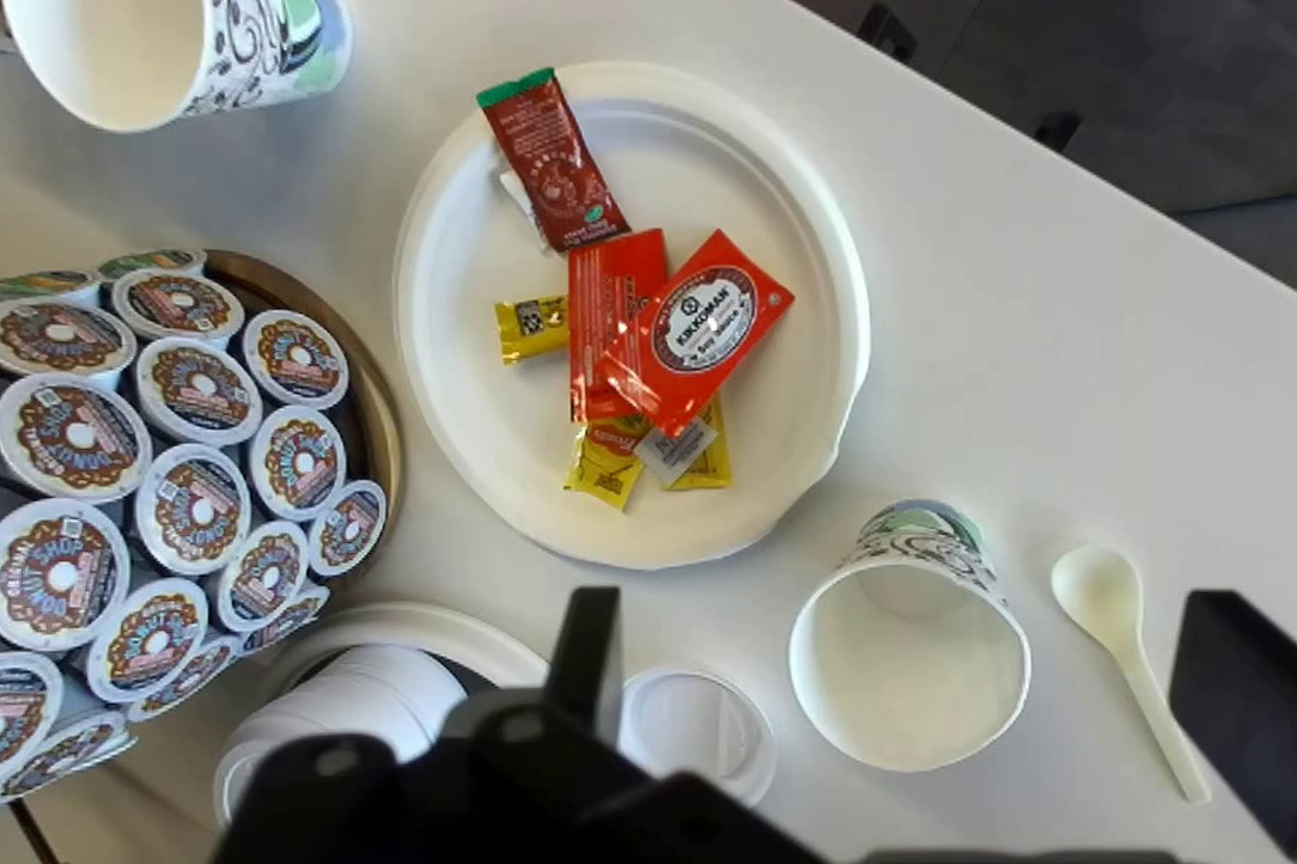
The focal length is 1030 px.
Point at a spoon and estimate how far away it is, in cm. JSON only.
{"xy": [1090, 574], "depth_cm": 46.0}
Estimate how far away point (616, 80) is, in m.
0.43
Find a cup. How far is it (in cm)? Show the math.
Location: (139, 61)
Edges: (30, 66), (346, 66)
Apparent span = 346 - 30 = 316 px
Actual span ≈ 12.5 cm
Depth = focal length * actual span / apparent span = 1030 * 12.5 / 316 = 40.7 cm
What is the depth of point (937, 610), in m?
0.49
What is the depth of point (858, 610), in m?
0.50
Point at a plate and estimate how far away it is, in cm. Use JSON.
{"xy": [702, 166], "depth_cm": 44.7}
